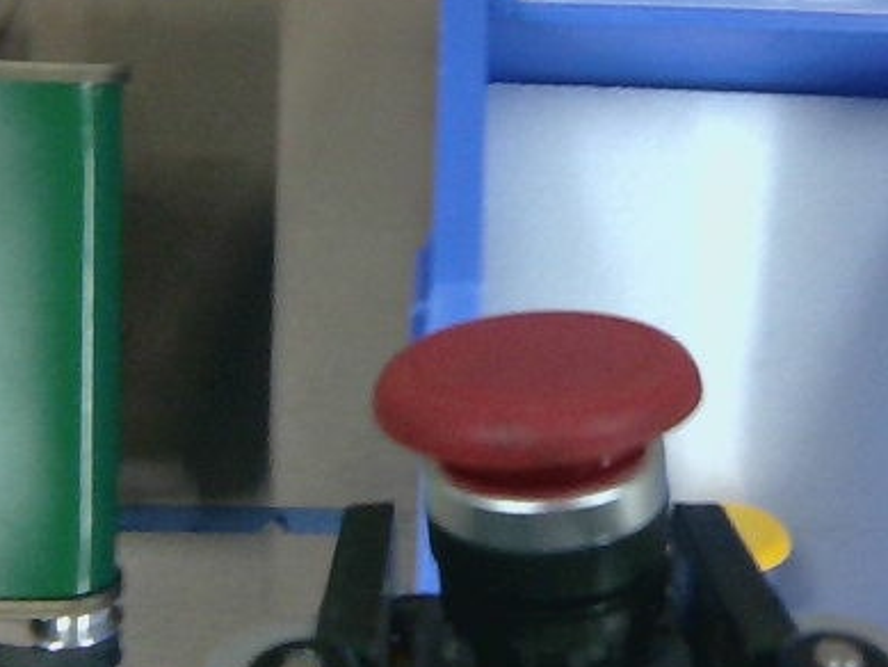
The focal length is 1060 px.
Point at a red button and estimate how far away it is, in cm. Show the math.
Pixel: (551, 400)
Opposite edges: (375, 402), (697, 402)
Size in the image = 697 - 375 = 322 px
True size ≈ 4.0 cm
Distance from the camera = focal length × true size / size in the image = 1060 × 4.0 / 322 = 13.2 cm
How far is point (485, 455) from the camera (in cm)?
12.4
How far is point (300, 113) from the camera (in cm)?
36.9
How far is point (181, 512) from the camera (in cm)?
38.3
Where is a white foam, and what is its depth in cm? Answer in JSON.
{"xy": [804, 236], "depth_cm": 34.7}
